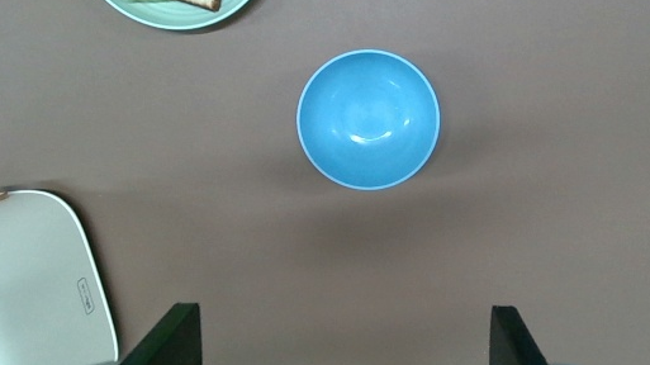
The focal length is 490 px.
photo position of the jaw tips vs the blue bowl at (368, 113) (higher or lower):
lower
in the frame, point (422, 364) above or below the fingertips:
below
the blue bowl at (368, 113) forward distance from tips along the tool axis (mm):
338
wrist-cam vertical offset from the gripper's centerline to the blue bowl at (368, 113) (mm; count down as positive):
-50
